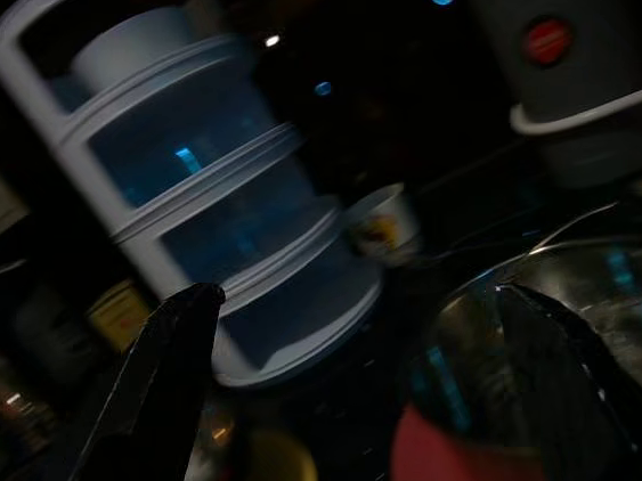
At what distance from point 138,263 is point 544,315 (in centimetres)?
46.3

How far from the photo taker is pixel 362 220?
590 millimetres

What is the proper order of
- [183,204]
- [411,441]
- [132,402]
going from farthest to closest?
[183,204], [411,441], [132,402]

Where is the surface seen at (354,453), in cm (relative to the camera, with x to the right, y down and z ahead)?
(2.4, 16.1, 34.9)

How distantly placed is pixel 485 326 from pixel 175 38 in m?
0.395

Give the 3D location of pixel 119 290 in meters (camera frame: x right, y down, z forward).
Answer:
(-0.280, 0.068, 0.637)

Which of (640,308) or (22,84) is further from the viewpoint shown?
(22,84)

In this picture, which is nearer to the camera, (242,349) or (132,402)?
(132,402)

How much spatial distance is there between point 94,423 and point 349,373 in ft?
1.348

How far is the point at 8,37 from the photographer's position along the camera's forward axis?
1.452ft

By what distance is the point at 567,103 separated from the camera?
1.473ft

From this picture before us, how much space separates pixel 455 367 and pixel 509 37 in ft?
1.122

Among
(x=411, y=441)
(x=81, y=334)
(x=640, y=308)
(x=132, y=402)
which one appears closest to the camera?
(x=132, y=402)

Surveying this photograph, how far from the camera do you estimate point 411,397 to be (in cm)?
24.3

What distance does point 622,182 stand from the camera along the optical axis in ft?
1.550

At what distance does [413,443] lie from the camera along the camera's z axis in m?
0.291

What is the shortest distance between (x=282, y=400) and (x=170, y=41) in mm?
377

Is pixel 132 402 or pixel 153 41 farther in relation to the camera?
pixel 153 41

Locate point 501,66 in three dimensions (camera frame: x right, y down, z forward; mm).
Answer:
(184, -179, 472)

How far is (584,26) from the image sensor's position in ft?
1.385

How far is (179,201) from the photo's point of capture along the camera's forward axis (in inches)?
16.97

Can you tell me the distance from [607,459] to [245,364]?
0.461m

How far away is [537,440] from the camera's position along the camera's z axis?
8.7 centimetres
